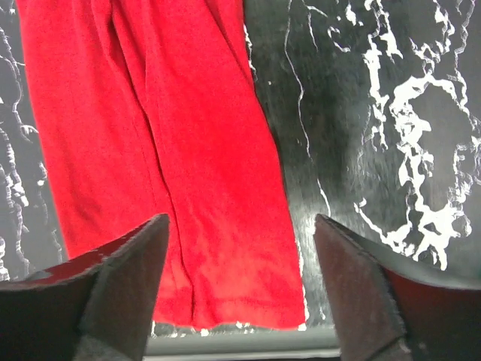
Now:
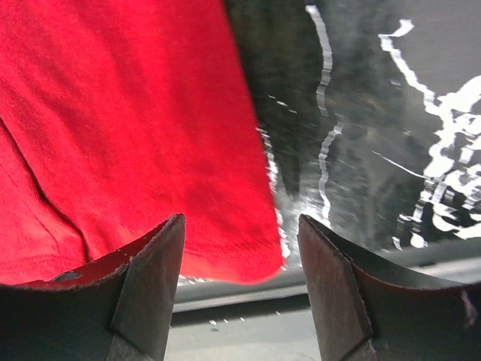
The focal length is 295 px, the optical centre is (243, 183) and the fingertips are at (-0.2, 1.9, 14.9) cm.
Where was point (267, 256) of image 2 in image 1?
[294, 314]
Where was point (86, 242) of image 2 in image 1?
[194, 291]
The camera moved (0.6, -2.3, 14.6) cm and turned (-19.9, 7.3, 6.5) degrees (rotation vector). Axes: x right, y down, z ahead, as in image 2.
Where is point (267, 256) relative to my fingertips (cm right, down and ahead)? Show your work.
Same point in image 1: (294, 314)
Lens distortion: small
With the camera's turn undone = (294, 314) rotated by (19.9, -7.3, -6.5) degrees = (261, 199)
Parallax in y = 199 - 256 = -57 px
Pixels from centre = 199 - 183 = 16 px
Depth = (focal length * move down - pixels from centre * move ahead) / parallax = (295 * (-2.3) - 16 * 14.6) / (-57) = (-678.5 - 233.6) / (-57) = -912.1 / (-57) = 16.0 cm
Right of the camera = (x - centre x) * depth / focal length = (267 - 243) * 16.0 / 295 = 1.3 cm
Down from the camera = (y - centre y) * depth / focal length = (256 - 183) * 16.0 / 295 = 4.0 cm
Offset = (right, down, depth) - fingertips = (1.3, 4.0, 16.0) - (-0.2, 1.9, 14.9) = (1.5, 2.1, 1.1) cm
Is that point where the fingertips would close? no
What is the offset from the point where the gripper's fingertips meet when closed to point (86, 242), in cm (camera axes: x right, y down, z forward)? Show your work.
Same point in image 1: (194, 291)
Lens distortion: small
With the camera's turn undone = (194, 291) rotated by (19.9, -7.3, -6.5) degrees = (165, 192)
Parallax in x = 165 - 86 = 79 px
Pixels from centre = 165 - 243 = -78 px
Depth = (focal length * move right - pixels from centre * move ahead) / parallax = (295 * 0.6 - (-78) * 14.6) / 79 = (177 - (-1138.8)) / 79 = 1315.8 / 79 = 16.7 cm
Right of the camera = (x - centre x) * depth / focal length = (86 - 243) * 16.7 / 295 = -8.9 cm
Down from the camera = (y - centre y) * depth / focal length = (242 - 183) * 16.7 / 295 = 3.3 cm
Offset = (right, down, depth) - fingertips = (-8.9, 3.3, 16.7) - (-0.2, 1.9, 14.9) = (-8.7, 1.4, 1.8) cm
Is that point where the fingertips would close? no
